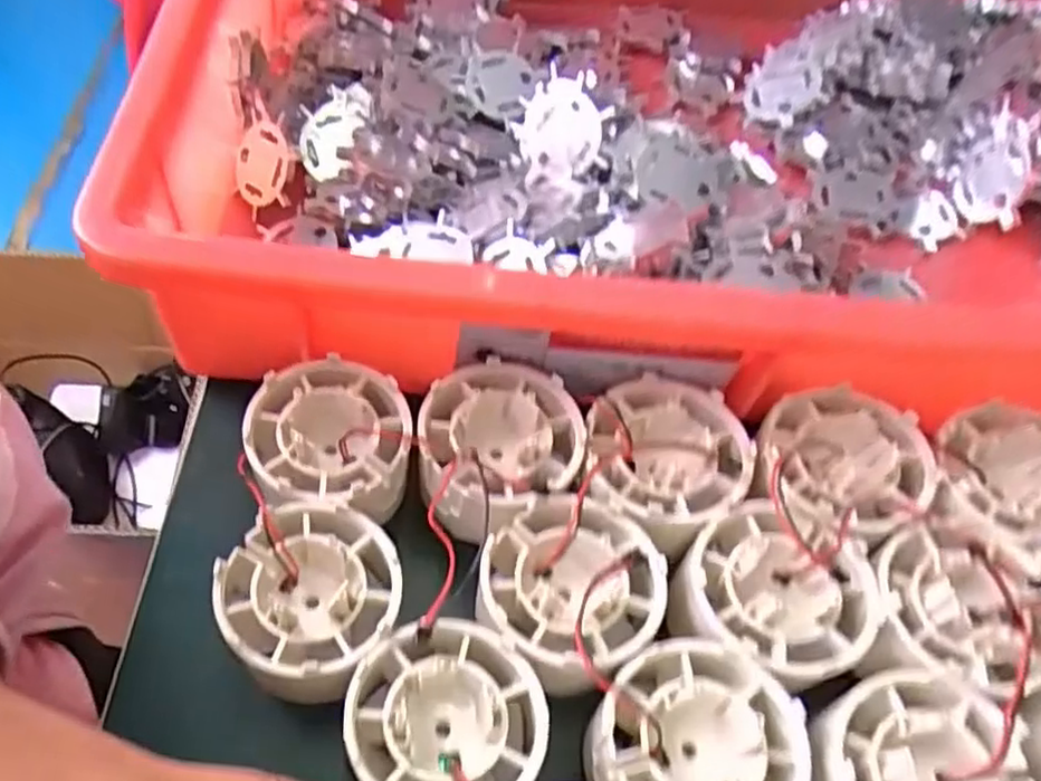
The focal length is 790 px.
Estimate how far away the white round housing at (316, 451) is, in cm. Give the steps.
Edge pixels: (241, 440), (413, 440)
Real span ≈ 5.5 cm
Apparent span = 413 - 241 = 172 px
Depth = focal length · real span / apparent span = 790 · 5.5 / 172 = 25.3 cm
